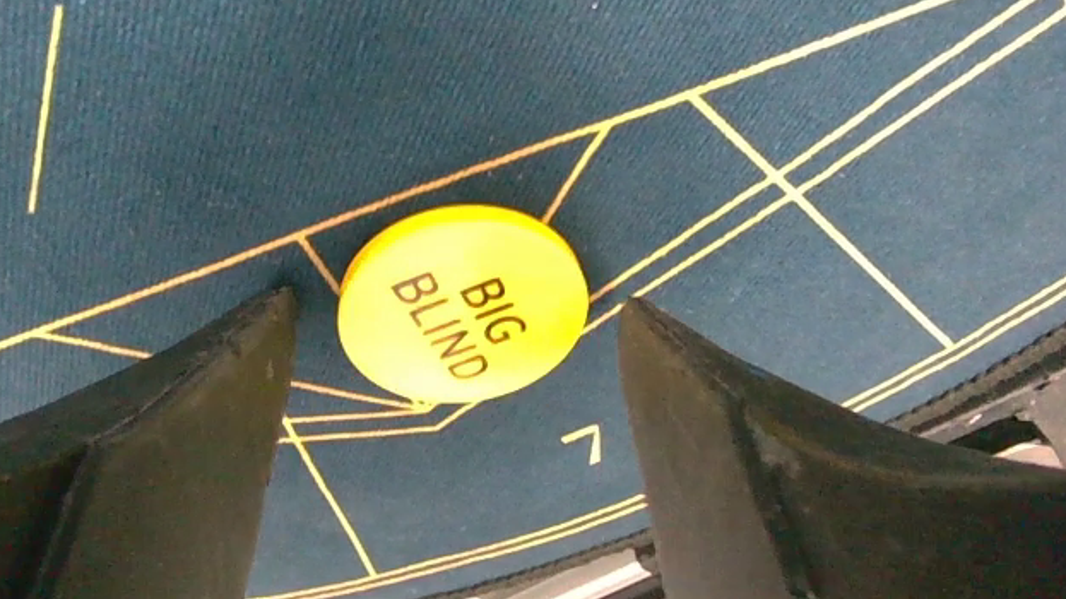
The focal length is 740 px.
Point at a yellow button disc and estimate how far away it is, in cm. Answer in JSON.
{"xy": [462, 307], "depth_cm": 14.6}
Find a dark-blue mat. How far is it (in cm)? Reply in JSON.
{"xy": [437, 9], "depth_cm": 11.4}
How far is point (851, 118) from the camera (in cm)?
13.5
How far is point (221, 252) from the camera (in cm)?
13.9
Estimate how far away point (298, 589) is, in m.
0.219
